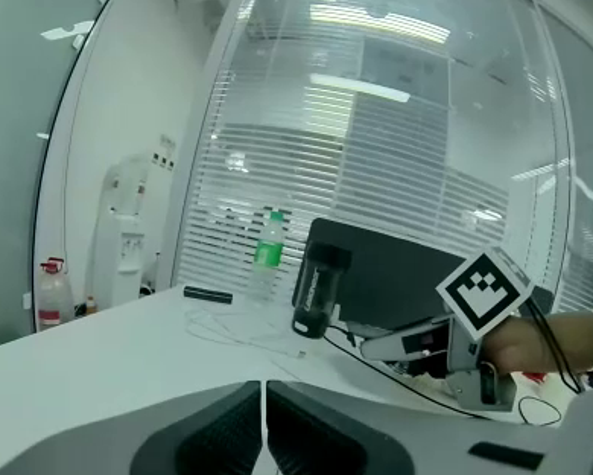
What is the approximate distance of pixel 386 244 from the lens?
1.809 ft

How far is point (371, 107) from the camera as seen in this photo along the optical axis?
25.64 inches

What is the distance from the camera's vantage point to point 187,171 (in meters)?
0.615

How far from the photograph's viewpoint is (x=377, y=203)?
0.632 metres

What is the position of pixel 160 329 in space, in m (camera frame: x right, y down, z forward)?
(-0.215, 0.143, 0.304)

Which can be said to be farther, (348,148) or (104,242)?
(104,242)

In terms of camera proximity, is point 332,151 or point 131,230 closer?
point 332,151

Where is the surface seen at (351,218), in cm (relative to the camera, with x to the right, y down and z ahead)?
(15.1, -5.3, 63.2)

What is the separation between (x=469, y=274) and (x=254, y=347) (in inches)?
12.27

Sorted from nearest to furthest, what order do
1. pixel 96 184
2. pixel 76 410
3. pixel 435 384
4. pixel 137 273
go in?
1. pixel 76 410
2. pixel 435 384
3. pixel 96 184
4. pixel 137 273

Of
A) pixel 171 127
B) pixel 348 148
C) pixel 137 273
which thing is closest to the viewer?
pixel 348 148

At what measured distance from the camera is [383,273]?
550 mm

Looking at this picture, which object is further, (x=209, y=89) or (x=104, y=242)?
(x=104, y=242)

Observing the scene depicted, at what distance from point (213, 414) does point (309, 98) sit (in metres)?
0.770

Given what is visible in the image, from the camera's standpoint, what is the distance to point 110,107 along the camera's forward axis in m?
1.256

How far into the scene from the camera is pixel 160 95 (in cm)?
175.9

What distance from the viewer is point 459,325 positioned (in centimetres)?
19.5

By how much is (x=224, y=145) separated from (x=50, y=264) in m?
1.295

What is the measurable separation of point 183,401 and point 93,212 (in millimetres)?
1888

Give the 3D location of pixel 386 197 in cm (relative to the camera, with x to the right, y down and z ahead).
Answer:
(25.0, -11.4, 63.2)

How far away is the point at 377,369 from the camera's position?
1.212ft

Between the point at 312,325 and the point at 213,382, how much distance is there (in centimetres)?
25.1

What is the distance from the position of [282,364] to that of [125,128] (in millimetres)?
2037
